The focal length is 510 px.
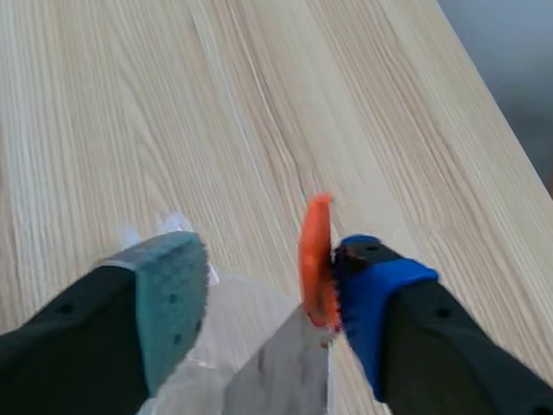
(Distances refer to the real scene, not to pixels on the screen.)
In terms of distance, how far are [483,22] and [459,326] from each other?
0.721 metres

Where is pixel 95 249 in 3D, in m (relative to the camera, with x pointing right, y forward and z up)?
(-0.104, 0.299, -0.024)

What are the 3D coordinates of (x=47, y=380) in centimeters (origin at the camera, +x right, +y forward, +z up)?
(-3.3, 7.3, -2.5)

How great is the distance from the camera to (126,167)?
33.1cm

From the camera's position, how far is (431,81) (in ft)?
1.480

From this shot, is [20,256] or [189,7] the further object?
[189,7]

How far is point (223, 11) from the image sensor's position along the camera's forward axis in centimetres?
42.7

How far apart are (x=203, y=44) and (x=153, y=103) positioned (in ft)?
0.237

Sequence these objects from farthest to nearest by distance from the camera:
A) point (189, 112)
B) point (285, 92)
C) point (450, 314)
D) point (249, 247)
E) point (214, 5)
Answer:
point (214, 5) > point (285, 92) > point (189, 112) > point (249, 247) > point (450, 314)

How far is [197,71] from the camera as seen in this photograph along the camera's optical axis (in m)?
0.387

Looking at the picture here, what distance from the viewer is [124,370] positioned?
94 millimetres

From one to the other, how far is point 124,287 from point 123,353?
0.040 feet

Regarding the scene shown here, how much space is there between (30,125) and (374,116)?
0.809 feet

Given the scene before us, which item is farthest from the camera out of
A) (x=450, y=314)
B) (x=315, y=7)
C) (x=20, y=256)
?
(x=315, y=7)

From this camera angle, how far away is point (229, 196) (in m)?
0.338

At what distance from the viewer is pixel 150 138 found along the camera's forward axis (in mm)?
347

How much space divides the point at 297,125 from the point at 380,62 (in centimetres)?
11.6

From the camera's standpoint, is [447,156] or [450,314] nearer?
[450,314]

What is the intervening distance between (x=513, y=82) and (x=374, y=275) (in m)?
0.747

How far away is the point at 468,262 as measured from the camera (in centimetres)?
35.8

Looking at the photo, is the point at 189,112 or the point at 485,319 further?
the point at 189,112

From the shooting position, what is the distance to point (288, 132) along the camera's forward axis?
0.379m

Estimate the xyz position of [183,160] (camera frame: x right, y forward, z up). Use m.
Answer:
(-0.061, 0.344, 0.031)
